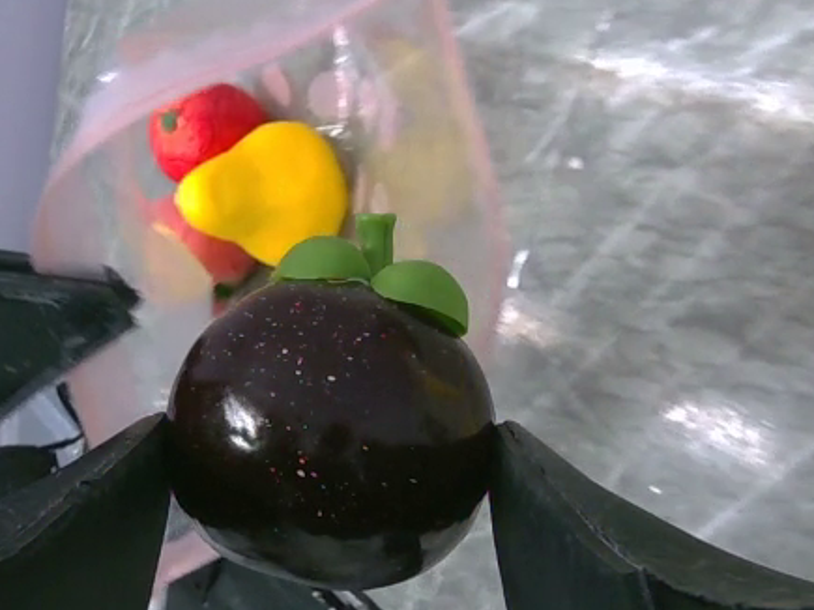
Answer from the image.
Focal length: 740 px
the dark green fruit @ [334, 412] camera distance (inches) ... 5
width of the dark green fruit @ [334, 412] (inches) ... 2
